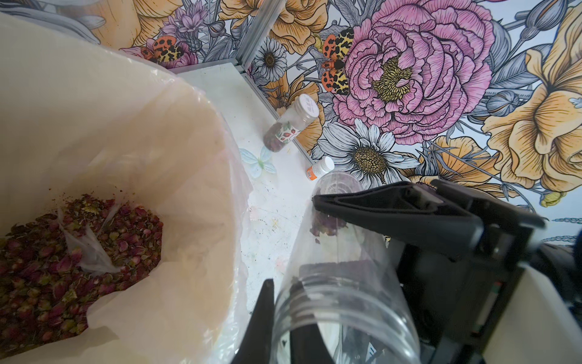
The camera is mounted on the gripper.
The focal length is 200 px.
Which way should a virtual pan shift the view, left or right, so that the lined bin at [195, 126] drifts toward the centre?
left
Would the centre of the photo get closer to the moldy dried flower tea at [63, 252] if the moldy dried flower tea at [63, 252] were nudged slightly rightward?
yes
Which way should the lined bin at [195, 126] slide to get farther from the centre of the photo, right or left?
left
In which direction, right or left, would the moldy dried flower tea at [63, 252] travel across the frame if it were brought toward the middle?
right
